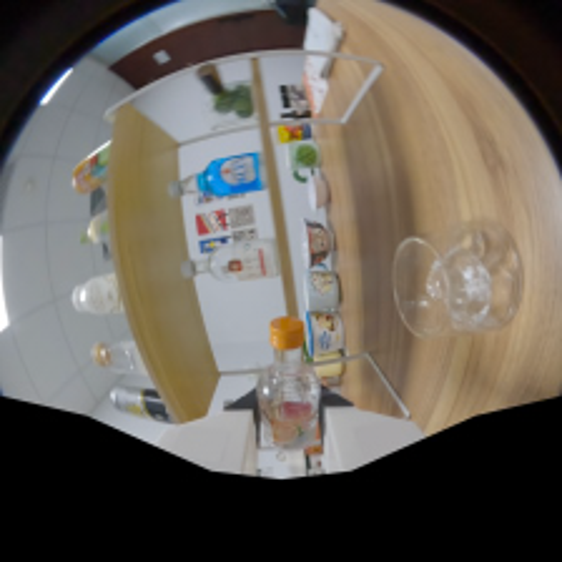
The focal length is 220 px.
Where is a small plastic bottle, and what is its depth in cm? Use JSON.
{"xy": [249, 259], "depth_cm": 19.6}
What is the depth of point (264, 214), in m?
1.952
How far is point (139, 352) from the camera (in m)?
0.198
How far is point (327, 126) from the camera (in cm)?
42.7
